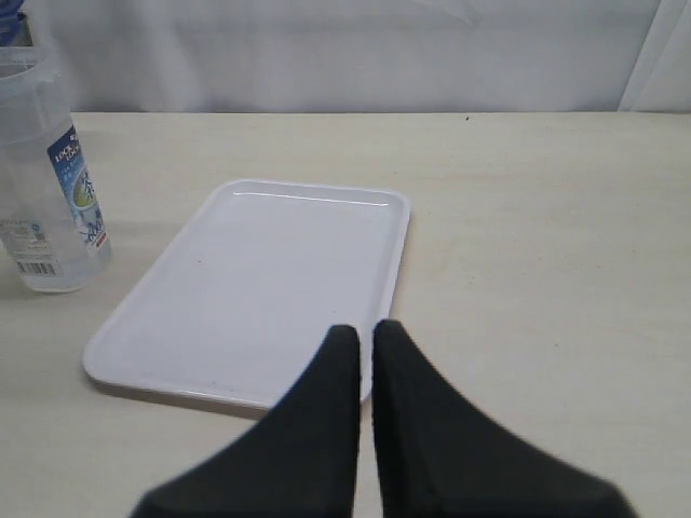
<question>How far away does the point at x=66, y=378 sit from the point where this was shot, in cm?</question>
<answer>35.4cm</answer>
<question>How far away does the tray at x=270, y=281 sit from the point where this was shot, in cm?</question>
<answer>42.8cm</answer>
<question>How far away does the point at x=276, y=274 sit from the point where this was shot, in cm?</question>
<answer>43.4cm</answer>
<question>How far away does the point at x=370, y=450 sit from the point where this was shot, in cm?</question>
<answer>31.1cm</answer>
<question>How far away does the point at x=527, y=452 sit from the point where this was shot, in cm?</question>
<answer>6.5cm</answer>
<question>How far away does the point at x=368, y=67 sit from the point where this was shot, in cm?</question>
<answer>68.5cm</answer>
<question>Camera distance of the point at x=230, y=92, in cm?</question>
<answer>72.2cm</answer>
